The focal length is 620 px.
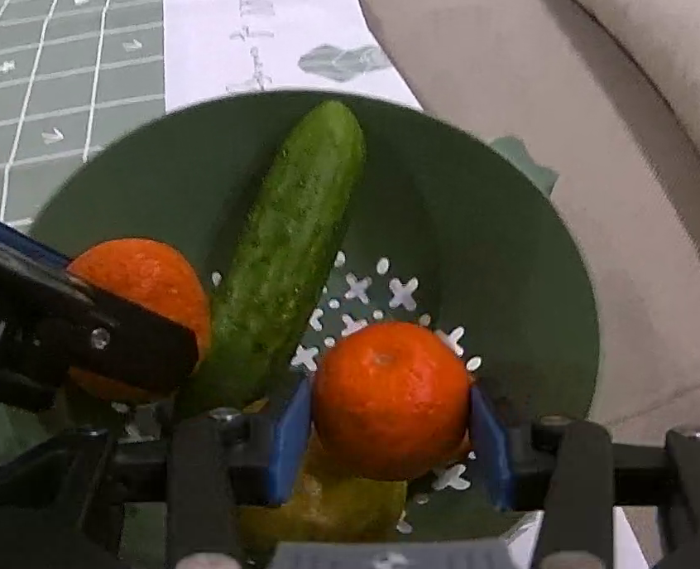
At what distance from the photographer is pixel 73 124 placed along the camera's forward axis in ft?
1.129

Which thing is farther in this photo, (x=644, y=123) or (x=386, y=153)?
(x=644, y=123)

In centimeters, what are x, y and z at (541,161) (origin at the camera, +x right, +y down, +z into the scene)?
(11.2, -7.2, 34.6)

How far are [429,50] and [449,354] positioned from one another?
32.8 centimetres

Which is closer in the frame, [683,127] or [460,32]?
[683,127]

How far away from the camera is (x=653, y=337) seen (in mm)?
287

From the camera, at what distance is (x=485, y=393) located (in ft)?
0.408

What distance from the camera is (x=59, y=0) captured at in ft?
1.448

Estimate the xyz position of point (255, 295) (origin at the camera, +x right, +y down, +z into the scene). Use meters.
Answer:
(-0.033, 0.004, 0.215)

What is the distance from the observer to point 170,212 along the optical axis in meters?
0.248

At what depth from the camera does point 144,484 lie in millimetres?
87

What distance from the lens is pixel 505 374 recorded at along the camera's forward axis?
0.742 ft

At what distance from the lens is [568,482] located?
75 mm

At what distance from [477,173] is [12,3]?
446mm

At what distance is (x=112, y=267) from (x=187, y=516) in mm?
97

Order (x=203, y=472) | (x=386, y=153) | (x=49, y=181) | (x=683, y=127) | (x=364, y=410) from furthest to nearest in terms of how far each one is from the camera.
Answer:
(x=683, y=127) > (x=49, y=181) > (x=386, y=153) > (x=364, y=410) > (x=203, y=472)

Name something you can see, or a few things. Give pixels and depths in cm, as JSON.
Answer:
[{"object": "beige sofa", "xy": [485, 1], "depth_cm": 46.0}, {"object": "bowl", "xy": [485, 200], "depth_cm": 23.6}, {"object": "cucumber", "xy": [286, 257], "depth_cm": 21.9}, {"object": "yellowish fruit", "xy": [336, 506], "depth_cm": 16.5}]

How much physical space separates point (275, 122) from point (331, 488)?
5.94 inches
